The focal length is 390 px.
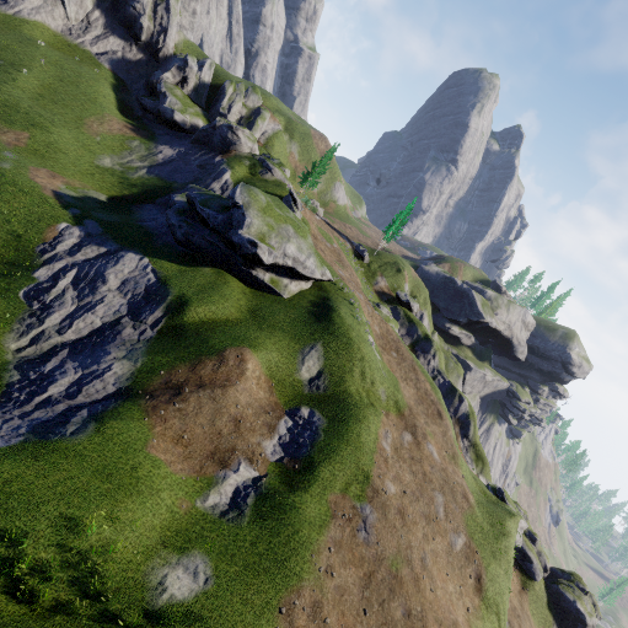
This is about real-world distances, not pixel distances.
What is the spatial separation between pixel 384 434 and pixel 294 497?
35.9ft

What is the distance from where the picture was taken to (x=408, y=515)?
80.6ft

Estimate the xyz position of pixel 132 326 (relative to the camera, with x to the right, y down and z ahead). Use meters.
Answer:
(-13.58, 0.97, 28.86)

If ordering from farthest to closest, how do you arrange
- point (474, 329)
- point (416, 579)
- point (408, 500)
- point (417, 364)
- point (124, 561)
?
point (474, 329) → point (417, 364) → point (408, 500) → point (416, 579) → point (124, 561)

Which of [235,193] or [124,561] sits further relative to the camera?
[235,193]

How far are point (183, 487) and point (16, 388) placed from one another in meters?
11.9

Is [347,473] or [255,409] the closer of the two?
[347,473]

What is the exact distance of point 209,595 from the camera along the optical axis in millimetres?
15395

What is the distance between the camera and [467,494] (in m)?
30.5

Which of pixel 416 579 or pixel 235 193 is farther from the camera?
pixel 235 193

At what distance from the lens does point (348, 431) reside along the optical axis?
89.5 feet

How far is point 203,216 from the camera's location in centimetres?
3552

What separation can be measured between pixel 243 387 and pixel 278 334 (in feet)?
21.9

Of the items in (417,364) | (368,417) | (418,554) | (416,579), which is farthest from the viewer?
(417,364)

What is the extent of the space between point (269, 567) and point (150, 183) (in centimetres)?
4366

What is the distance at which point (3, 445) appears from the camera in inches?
658

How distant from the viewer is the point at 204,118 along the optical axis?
5941 centimetres

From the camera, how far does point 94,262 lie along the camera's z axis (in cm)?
3147

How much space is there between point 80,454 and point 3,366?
35.1ft

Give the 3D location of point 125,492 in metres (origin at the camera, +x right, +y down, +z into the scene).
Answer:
(-8.50, 8.07, 17.03)

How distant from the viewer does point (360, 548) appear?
2072cm

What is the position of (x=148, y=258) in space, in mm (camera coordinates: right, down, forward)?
(-13981, -4572, 32944)

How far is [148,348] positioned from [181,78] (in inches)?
1955
